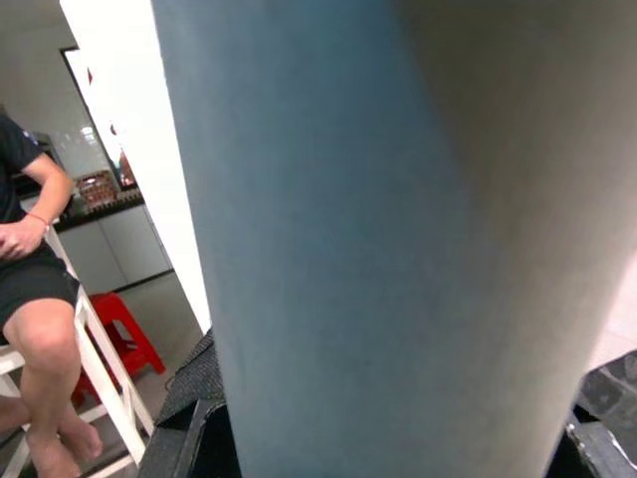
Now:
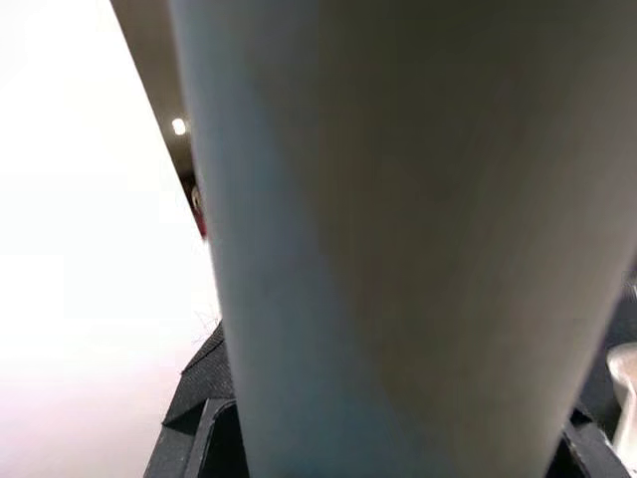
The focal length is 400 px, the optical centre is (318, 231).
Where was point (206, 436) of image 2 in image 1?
on the gripper
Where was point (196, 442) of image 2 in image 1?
on the gripper
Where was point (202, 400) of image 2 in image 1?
on the gripper
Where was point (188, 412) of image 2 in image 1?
on the gripper
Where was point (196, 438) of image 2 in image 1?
on the gripper
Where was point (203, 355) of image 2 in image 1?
on the gripper
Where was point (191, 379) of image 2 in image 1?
on the gripper
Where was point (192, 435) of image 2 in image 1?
on the gripper
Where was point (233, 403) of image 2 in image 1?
on the gripper
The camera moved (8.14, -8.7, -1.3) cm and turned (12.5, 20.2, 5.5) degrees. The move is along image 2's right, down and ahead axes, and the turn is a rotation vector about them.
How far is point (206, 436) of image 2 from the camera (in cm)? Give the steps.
Match in image 1: it moves with the camera, so can't triangulate
Estimated depth ≈ 6.2 cm
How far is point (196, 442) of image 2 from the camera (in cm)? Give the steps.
Match in image 1: it moves with the camera, so can't triangulate
Estimated depth ≈ 6.2 cm
